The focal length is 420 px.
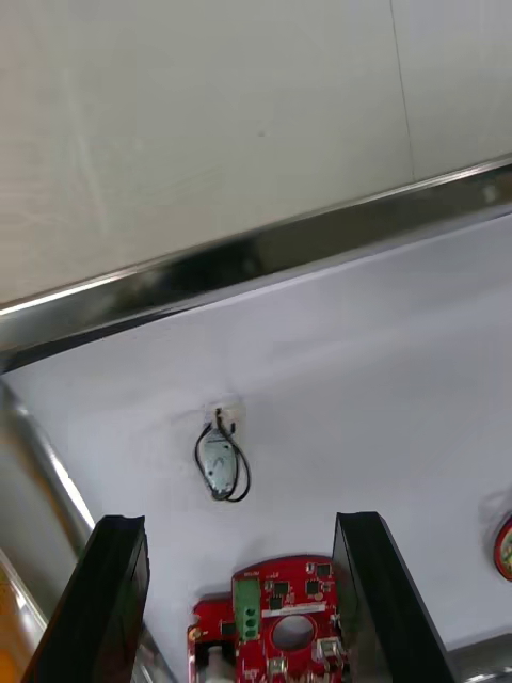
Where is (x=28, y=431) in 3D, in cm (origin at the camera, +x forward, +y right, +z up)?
(14.0, -7.3, -3.4)

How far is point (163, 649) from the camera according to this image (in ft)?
0.606

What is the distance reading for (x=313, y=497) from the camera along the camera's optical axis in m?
0.168

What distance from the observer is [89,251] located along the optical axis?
0.430ft

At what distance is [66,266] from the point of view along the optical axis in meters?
0.132

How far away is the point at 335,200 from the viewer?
0.438 ft

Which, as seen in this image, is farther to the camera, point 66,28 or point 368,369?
point 368,369

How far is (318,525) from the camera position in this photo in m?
0.173

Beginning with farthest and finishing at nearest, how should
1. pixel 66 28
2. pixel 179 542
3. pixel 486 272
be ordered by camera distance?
1. pixel 179 542
2. pixel 486 272
3. pixel 66 28

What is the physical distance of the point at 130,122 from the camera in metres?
0.121

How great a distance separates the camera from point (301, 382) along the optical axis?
150 mm

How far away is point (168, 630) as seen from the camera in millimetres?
182

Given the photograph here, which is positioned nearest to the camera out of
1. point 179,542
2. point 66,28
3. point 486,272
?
point 66,28

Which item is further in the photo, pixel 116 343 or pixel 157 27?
pixel 116 343

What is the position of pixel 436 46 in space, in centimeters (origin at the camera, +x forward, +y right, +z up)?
(12.3, 5.7, 8.4)

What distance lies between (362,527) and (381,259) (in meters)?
0.083

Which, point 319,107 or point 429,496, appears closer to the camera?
point 319,107

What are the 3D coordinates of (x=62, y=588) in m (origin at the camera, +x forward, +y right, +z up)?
(0.148, -0.066, -0.092)

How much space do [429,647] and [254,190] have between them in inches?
4.61

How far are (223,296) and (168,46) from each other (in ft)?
0.238

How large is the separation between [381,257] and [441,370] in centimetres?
5.1

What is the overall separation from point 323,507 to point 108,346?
0.107 m

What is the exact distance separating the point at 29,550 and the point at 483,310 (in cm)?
17.6
